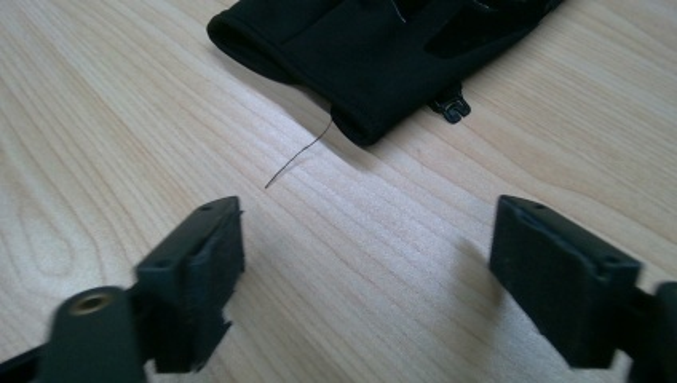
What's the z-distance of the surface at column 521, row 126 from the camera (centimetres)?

13.2 centimetres.

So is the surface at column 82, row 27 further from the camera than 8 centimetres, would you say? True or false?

True.

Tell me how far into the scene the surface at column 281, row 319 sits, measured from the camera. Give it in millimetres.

97 millimetres.

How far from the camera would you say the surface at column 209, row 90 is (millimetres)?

137 millimetres.

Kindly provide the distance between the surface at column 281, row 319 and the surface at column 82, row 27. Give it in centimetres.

15.5 centimetres.

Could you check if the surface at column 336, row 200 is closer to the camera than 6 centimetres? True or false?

False.

